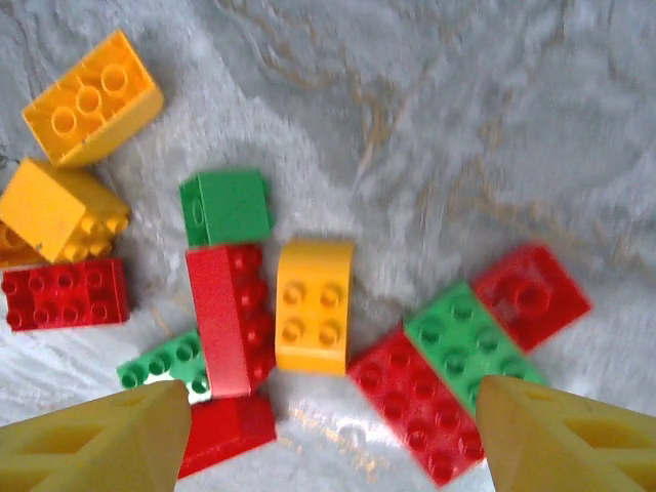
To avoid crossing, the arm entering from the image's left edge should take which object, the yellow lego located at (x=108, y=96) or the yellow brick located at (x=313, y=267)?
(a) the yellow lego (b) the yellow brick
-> a
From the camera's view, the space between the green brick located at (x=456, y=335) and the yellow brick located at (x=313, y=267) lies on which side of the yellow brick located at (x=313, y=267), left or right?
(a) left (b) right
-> b
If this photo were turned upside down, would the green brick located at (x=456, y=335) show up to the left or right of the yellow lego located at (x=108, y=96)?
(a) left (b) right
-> a
